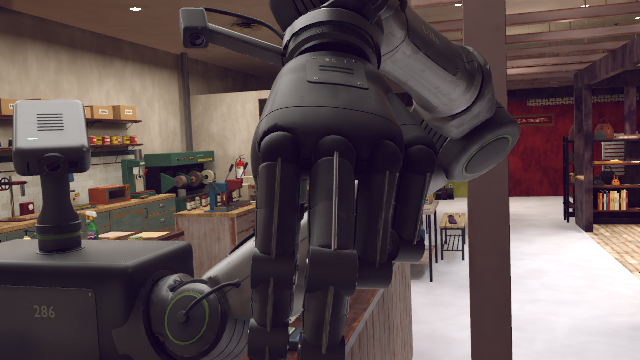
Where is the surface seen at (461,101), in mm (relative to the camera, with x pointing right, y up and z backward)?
(141, 78, -546)

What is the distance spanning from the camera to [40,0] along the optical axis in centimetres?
580.0

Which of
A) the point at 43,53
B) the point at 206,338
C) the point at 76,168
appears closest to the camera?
the point at 206,338

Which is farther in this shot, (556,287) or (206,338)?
(556,287)

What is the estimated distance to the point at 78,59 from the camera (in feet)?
23.367

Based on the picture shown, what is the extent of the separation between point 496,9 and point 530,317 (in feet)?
13.359

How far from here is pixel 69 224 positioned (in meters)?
0.828

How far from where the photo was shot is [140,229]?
7.229m

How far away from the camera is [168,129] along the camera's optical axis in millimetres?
9188

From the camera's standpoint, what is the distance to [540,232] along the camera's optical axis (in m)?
8.565

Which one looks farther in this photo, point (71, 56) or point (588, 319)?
point (71, 56)

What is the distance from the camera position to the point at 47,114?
31.91 inches

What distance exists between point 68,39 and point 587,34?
6165 mm

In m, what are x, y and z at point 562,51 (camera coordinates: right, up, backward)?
(3.081, 1.632, -6.942)

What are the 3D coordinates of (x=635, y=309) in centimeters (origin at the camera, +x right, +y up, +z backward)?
(274.6, -112.7, -475.6)

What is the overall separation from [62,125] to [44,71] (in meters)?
6.567

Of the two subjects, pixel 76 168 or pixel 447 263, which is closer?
pixel 76 168

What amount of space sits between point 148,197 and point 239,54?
346.9cm

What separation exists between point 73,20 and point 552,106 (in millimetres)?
10657

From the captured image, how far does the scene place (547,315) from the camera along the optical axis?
4.702 m

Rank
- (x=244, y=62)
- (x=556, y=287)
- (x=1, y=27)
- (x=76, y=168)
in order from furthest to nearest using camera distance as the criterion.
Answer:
(x=244, y=62), (x=1, y=27), (x=556, y=287), (x=76, y=168)

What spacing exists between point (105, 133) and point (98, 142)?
422mm

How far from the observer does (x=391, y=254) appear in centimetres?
27.4
